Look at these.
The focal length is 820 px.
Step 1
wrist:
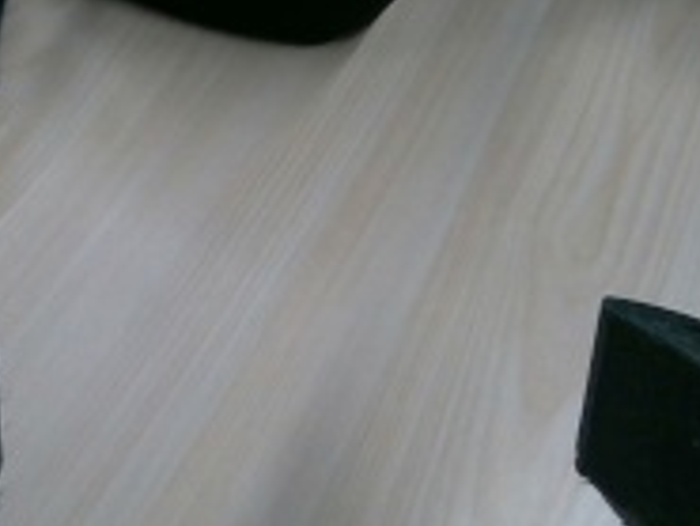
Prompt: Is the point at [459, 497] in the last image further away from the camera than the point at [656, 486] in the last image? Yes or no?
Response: Yes

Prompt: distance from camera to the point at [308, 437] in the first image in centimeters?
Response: 18.6 cm

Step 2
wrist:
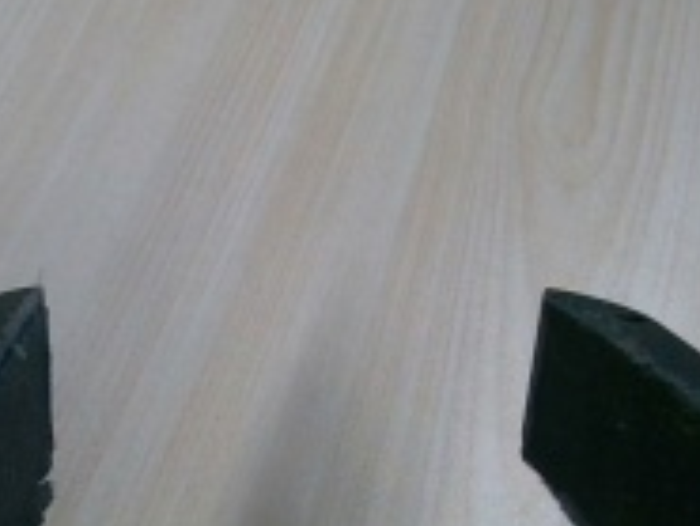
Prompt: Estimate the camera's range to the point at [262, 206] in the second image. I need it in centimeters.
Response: 19.0 cm

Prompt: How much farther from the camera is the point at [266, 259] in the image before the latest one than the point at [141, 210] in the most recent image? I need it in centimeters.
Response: 2.9 cm

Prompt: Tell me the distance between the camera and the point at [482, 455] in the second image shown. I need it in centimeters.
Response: 16.7 cm

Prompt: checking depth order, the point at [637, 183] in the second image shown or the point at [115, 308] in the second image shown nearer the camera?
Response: The point at [115, 308] in the second image shown

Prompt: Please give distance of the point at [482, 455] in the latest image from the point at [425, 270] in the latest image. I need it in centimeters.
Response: 4.3 cm

